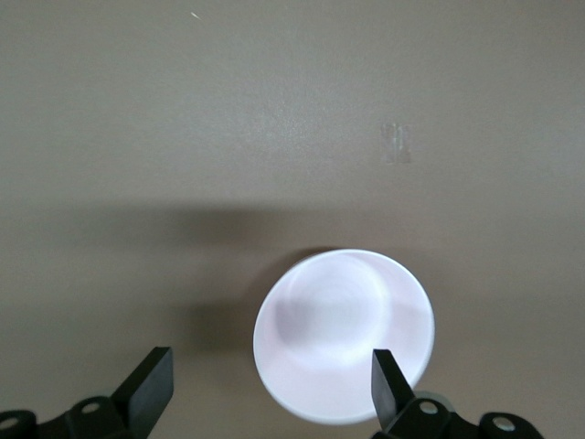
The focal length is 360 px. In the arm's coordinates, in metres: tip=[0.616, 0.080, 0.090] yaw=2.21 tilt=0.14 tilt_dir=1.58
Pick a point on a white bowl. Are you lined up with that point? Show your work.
White bowl: at (344, 304)
Where the gripper would land: (266, 287)
Gap right in the picture: about 0.057 m
Gap up in the picture: about -0.015 m
Picture right, in the arm's axes = (cos(yaw), sin(yaw)) = (cos(2.21), sin(2.21)) = (-0.597, 0.803)
Picture up, in the arm's axes = (-sin(yaw), cos(yaw)) = (-0.803, -0.597)
Move = gap right * picture right + gap up * picture up = 0.057 * (-0.597, 0.803) + (-0.015) * (-0.803, -0.597) = (-0.022, 0.055) m
New position = tip + move = (0.616, 0.080) + (-0.022, 0.055) = (0.594, 0.135) m
Length of the move = sqrt((-0.022)^2 + 0.055^2) = 0.059 m
Lined up (within 0.02 m)? 0.059 >= 0.02, so no
